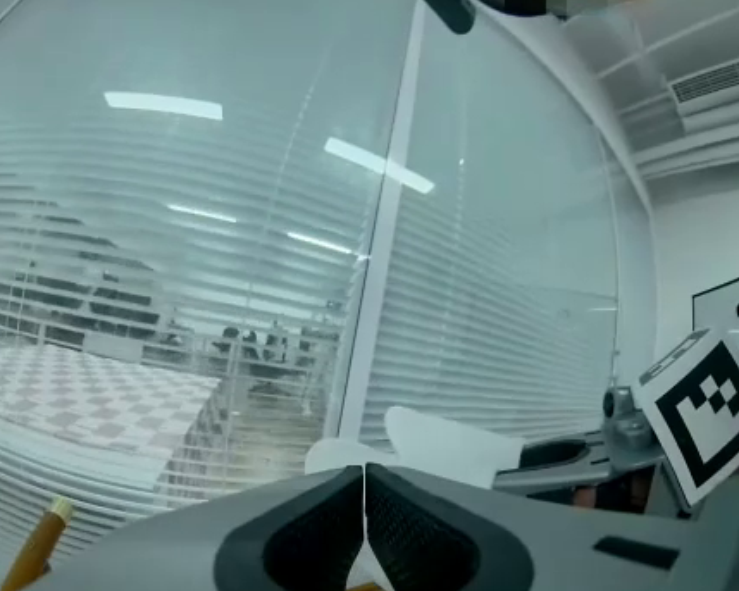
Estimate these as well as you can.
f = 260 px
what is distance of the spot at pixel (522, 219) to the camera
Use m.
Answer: 0.601
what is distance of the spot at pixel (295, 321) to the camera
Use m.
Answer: 0.351
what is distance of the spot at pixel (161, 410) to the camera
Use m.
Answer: 0.257
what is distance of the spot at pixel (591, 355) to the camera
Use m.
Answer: 0.720
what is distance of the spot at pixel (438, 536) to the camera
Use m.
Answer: 0.057
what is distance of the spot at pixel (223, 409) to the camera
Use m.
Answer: 0.292
